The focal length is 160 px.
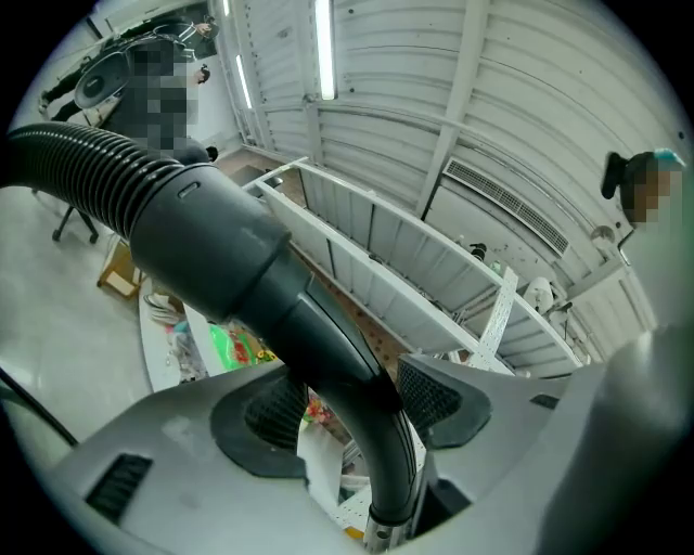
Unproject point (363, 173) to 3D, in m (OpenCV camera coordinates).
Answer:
(0.187, -1.536, 2.187)

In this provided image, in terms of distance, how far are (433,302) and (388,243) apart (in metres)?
0.608

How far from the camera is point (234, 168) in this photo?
2.916 metres

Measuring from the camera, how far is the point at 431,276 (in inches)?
44.91

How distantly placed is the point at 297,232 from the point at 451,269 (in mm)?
1156

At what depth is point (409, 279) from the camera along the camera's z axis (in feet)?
4.479

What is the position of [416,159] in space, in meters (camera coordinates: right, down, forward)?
(0.723, -1.302, 1.513)

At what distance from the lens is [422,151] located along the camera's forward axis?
1402mm

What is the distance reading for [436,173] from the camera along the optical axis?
129.0 cm

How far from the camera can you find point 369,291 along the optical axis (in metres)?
1.039

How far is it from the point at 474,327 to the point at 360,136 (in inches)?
98.15

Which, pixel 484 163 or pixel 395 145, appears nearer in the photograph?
pixel 484 163

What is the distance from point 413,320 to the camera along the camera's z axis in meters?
0.836

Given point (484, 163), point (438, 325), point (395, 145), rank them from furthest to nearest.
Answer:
point (395, 145) → point (484, 163) → point (438, 325)

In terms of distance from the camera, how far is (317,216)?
1.819 m

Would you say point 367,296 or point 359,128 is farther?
point 359,128

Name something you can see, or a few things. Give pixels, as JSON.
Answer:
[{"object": "hose", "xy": [87, 167]}, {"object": "handle", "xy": [324, 336]}]

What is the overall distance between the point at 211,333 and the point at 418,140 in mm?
2293
